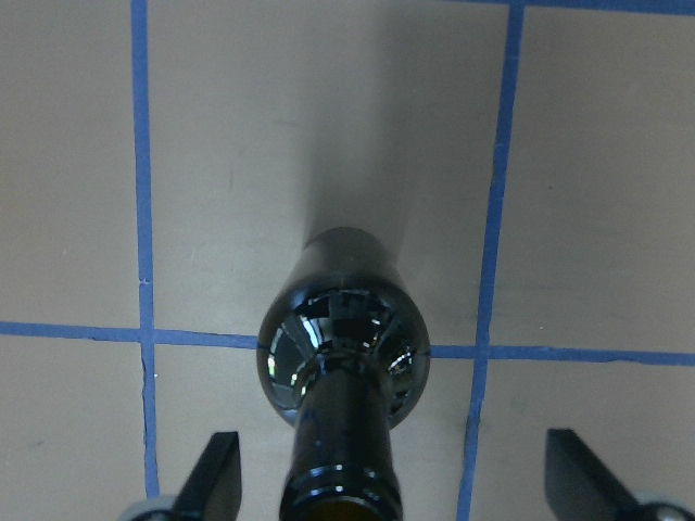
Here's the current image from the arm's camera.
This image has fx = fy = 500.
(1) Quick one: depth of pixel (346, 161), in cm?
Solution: ~33.6 cm
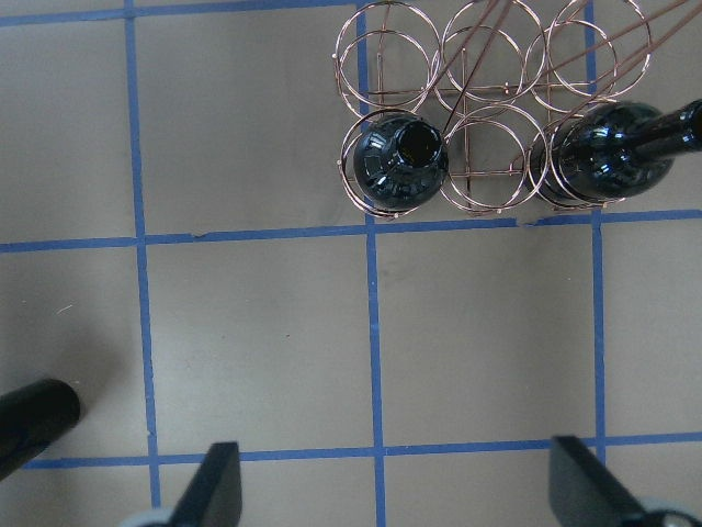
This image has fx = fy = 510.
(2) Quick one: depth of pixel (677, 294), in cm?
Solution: ~53.4 cm
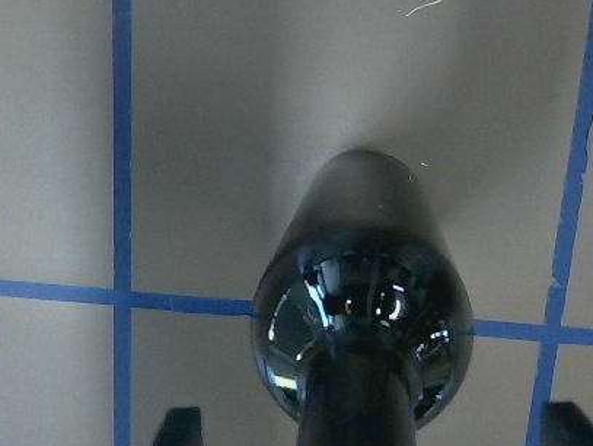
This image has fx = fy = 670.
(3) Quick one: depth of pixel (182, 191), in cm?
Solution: ~37.0 cm
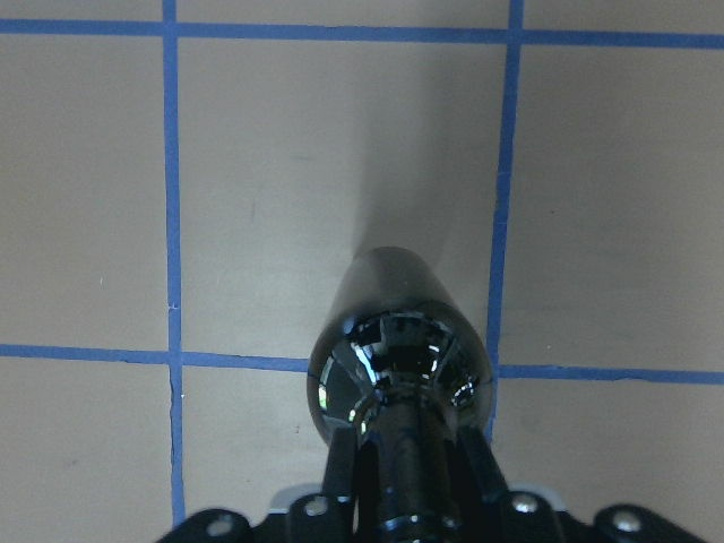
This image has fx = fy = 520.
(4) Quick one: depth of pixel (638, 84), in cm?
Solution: ~36.3 cm
